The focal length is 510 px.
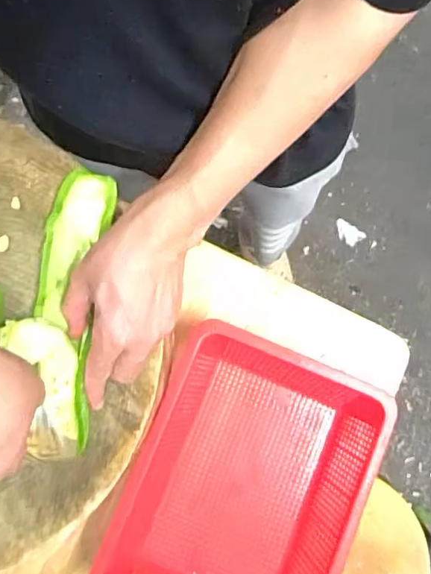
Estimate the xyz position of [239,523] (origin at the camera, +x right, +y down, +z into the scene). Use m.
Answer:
(0.028, 0.264, 0.578)

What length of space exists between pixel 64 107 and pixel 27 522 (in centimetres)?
33.8

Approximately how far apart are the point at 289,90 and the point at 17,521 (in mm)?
407

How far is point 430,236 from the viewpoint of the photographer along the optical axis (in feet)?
4.572

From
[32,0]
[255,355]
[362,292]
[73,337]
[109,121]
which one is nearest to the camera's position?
[32,0]

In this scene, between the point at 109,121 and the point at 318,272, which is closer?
the point at 109,121

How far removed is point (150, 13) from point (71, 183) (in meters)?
0.182

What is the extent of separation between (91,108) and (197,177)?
0.291 feet

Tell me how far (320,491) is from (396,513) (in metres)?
0.423

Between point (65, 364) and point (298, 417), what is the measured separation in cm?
29.2

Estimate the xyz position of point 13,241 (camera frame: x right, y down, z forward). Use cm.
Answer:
(-18.4, -4.2, 47.0)

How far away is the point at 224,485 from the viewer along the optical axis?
586 millimetres

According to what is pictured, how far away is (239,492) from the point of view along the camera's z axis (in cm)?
58.5

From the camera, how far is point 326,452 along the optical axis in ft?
1.913

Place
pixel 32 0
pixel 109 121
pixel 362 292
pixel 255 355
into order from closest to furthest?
pixel 32 0 < pixel 109 121 < pixel 255 355 < pixel 362 292

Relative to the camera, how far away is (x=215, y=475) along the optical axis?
1.927 ft

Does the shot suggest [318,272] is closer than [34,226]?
No

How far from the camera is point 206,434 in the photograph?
0.590m

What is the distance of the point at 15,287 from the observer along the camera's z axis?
1.534ft

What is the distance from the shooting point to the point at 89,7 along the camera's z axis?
0.965 ft

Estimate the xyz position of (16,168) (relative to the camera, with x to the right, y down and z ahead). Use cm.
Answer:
(-18.3, -11.1, 47.3)

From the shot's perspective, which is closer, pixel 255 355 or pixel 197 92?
pixel 197 92

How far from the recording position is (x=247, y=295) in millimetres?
633
